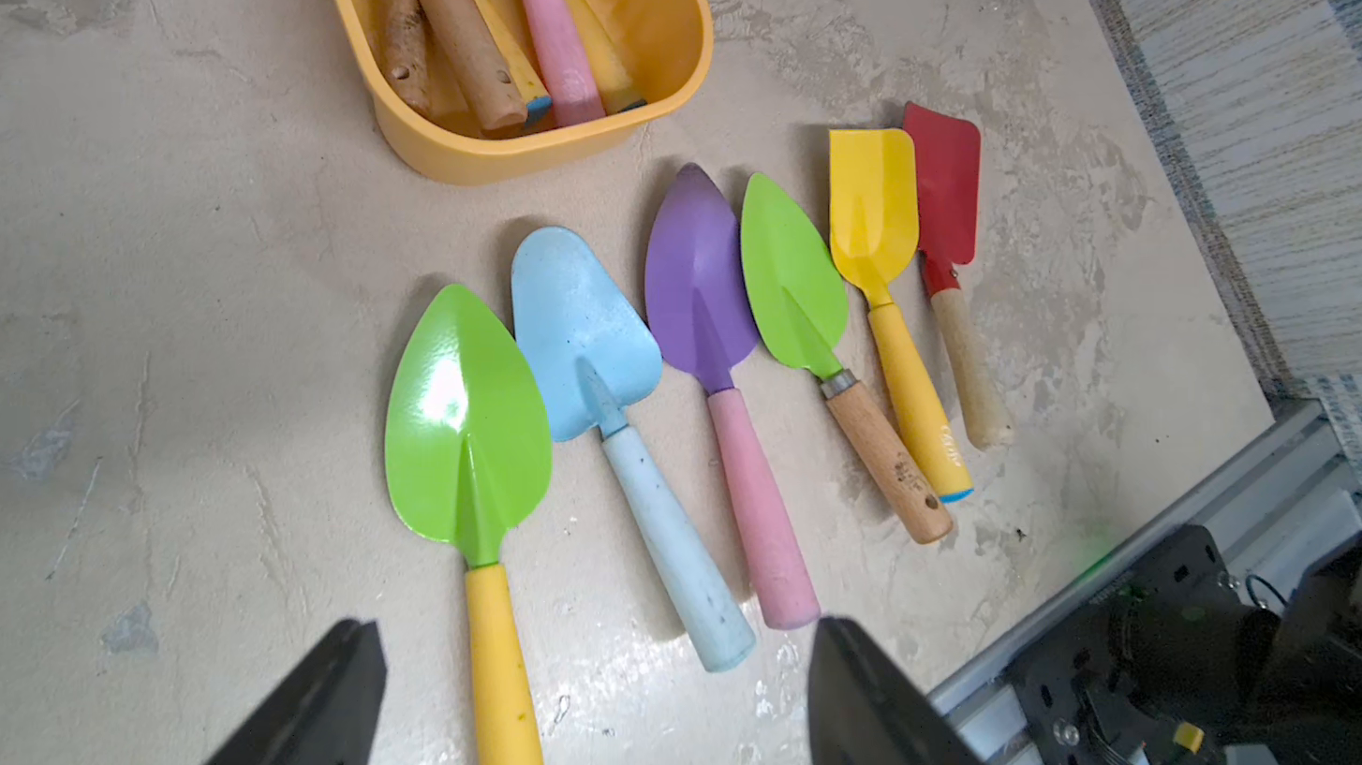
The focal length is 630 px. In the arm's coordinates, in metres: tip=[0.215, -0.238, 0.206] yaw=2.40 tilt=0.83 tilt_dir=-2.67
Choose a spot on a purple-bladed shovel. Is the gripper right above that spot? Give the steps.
Purple-bladed shovel: at (701, 319)
Spot straight below the gripper: (440, 551)
Offset right in the image ≈ 0.124 m
Offset up in the image ≈ 0.103 m
Image right, in the arm's axes = (cos(yaw), sin(yaw)) = (cos(2.40), sin(2.40)) = (-0.737, 0.675)
Image up, in the arm's axes = (-sin(yaw), cos(yaw)) = (-0.675, -0.737)
Move = offset right * image right + offset up * image up = 0.124 * (-0.737, 0.675) + 0.103 * (-0.675, -0.737) = (-0.161, 0.008) m
Goal = tip + move = (0.215, -0.238) + (-0.161, 0.008) = (0.054, -0.230) m
Distance to move = sqrt((-0.161)^2 + 0.008^2) = 0.161 m
Lined up (within 0.02 m)? 0.161 >= 0.02, so no
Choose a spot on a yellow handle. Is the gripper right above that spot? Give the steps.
Yellow handle: at (925, 433)
Spot straight below the gripper: (440, 551)
Offset right in the image ≈ 0.245 m
Offset up in the image ≈ 0.051 m
Image right, in the arm's axes = (cos(yaw), sin(yaw)) = (cos(2.40), sin(2.40)) = (-0.737, 0.675)
Image up, in the arm's axes = (-sin(yaw), cos(yaw)) = (-0.675, -0.737)
Move = offset right * image right + offset up * image up = 0.245 * (-0.737, 0.675) + 0.051 * (-0.675, -0.737) = (-0.215, 0.128) m
Goal = tip + move = (0.215, -0.238) + (-0.215, 0.128) = (0.000, -0.110) m
Distance to move = sqrt((-0.215)^2 + 0.128^2) = 0.250 m
Lined up (within 0.02 m)? 0.250 >= 0.02, so no
